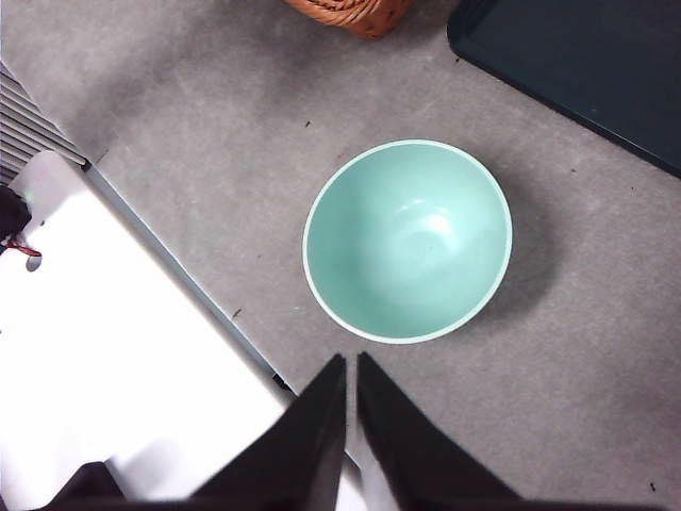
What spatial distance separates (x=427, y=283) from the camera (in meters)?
0.310

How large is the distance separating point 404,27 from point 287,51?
101mm

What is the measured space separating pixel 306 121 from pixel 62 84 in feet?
0.975

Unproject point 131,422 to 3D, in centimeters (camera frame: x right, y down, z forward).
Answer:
(-16.0, 12.4, 35.4)

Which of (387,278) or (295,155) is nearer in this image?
(387,278)

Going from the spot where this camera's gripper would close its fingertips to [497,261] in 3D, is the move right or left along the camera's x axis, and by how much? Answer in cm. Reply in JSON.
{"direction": "right", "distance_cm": 8.3}

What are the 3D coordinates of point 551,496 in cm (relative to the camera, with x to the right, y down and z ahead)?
(10.8, 13.0, 25.7)

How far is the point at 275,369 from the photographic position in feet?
1.089

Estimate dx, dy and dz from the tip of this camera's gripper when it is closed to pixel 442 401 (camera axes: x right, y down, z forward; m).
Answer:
(0.055, 0.060, 0.167)

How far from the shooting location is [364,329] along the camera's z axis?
0.907 feet

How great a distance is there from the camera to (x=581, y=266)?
284 millimetres

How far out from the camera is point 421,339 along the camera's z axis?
0.263m

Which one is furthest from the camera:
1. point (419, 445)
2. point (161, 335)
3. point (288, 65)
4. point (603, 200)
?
point (288, 65)

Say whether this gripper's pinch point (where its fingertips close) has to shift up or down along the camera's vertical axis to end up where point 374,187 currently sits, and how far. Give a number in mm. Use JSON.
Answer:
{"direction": "up", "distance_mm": 72}

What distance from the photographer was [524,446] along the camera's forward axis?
0.879 feet

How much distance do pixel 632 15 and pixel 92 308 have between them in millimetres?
453

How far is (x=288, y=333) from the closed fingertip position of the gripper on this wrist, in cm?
21.9

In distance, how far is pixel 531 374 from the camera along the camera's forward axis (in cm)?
27.7

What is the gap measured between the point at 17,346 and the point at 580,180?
462 millimetres

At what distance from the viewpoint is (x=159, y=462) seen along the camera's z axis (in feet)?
1.107

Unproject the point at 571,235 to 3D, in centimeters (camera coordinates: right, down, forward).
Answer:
(13.4, -1.1, 29.1)

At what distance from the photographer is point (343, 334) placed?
0.324 meters

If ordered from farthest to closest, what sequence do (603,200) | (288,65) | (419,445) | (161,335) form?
(288,65) → (161,335) → (603,200) → (419,445)

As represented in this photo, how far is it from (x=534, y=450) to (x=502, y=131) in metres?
0.200

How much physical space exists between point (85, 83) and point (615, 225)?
493mm

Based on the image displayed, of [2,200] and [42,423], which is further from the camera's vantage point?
[2,200]

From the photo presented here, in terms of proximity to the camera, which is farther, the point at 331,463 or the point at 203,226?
the point at 203,226
